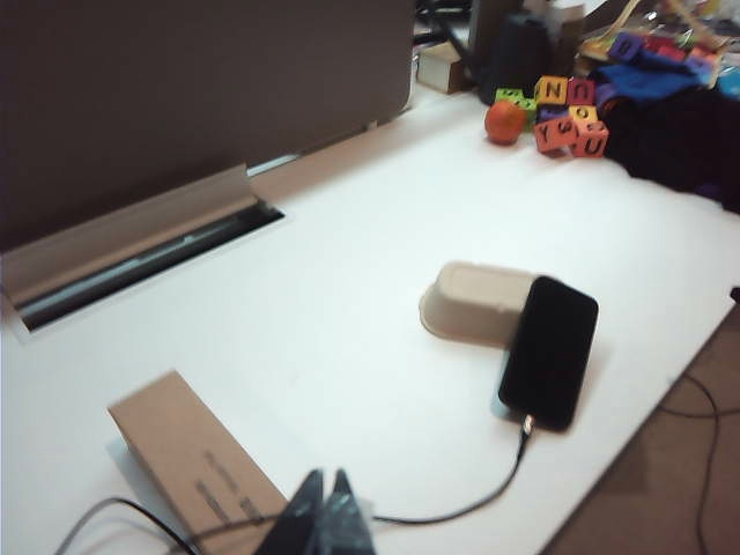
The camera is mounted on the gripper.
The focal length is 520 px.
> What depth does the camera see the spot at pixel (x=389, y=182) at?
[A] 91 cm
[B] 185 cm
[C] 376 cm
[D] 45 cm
[A] 91 cm
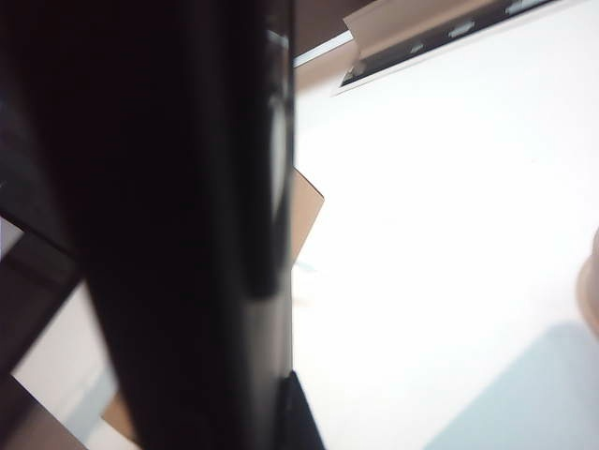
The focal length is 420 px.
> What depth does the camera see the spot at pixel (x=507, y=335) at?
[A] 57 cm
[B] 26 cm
[B] 26 cm
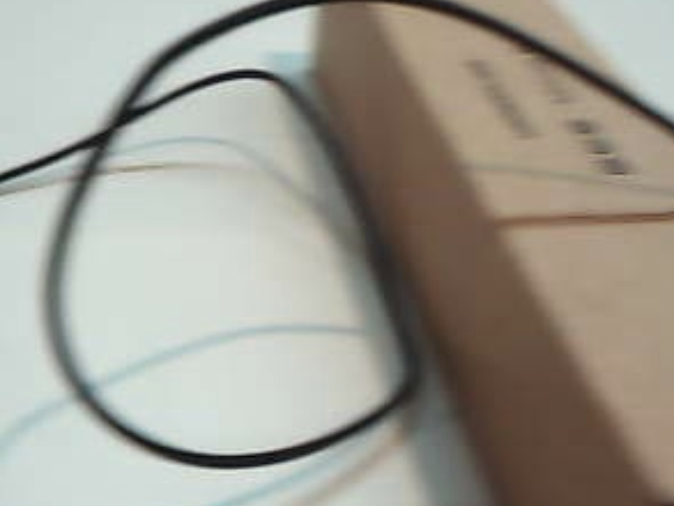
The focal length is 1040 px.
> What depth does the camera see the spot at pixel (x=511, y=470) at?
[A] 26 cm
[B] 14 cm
[A] 26 cm
